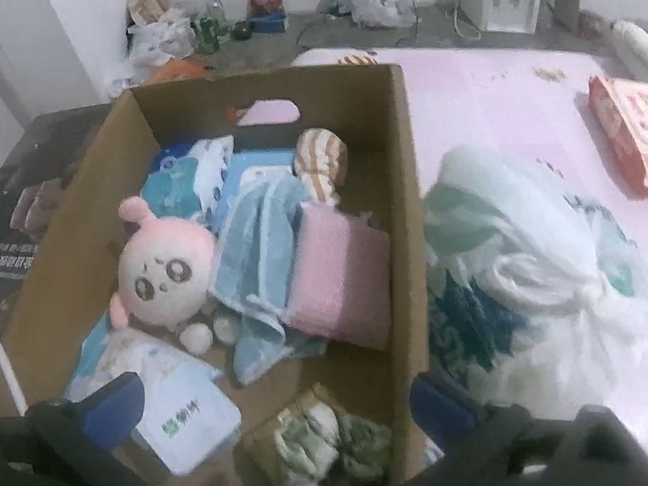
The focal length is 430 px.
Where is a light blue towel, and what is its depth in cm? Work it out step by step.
Location: (251, 276)
Opposite edges: (253, 183), (273, 365)
Span in pixels = √((273 - 253)² + (365 - 183)²) = 183 px
Actual span ≈ 14.9 cm
Depth = focal length · actual span / span in pixels = 430 · 14.9 / 183 = 35.0 cm
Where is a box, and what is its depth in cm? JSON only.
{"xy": [66, 289], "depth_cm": 33.6}
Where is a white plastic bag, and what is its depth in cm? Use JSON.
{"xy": [541, 308], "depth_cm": 24.7}
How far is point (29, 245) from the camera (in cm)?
55.7
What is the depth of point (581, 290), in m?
0.24
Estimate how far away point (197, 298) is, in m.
0.35
